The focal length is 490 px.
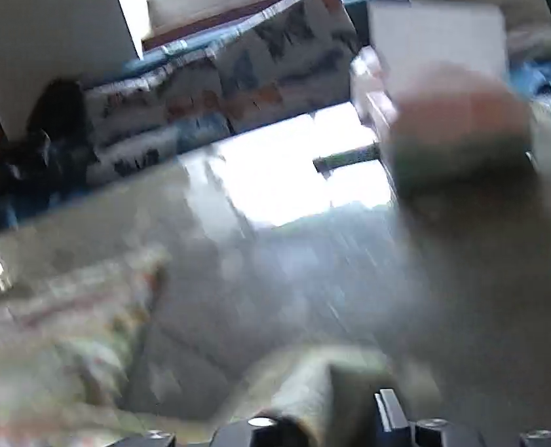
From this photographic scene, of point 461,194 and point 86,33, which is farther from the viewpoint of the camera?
point 86,33

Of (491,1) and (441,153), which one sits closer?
(441,153)

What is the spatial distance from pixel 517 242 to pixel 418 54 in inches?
7.08

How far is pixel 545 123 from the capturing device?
0.408 m

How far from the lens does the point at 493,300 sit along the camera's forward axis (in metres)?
0.237

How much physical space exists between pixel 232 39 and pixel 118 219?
149.9cm

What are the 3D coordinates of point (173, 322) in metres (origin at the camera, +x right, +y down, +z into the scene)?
(-0.068, 0.063, 0.313)

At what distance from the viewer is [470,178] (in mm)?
356

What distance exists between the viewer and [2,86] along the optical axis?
6.689 ft

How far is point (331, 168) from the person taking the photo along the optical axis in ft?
1.466

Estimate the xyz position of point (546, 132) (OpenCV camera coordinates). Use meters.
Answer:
(0.242, -0.090, 0.392)

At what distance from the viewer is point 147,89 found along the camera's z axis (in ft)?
6.157

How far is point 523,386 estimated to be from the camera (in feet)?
0.606

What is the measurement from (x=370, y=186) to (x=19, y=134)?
225.5cm

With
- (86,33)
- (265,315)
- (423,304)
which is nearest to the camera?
(423,304)

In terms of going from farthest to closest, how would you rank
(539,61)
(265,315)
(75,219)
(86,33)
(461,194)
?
(86,33), (539,61), (75,219), (461,194), (265,315)

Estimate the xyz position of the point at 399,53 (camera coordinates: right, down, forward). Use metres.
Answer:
(0.095, -0.138, 0.366)

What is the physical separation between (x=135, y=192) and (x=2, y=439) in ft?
1.160

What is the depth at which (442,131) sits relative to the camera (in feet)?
1.121

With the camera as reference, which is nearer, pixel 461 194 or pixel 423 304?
pixel 423 304

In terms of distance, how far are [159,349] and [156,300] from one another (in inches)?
2.32

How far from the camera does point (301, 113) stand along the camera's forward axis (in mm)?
1775

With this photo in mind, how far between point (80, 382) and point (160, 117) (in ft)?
5.628
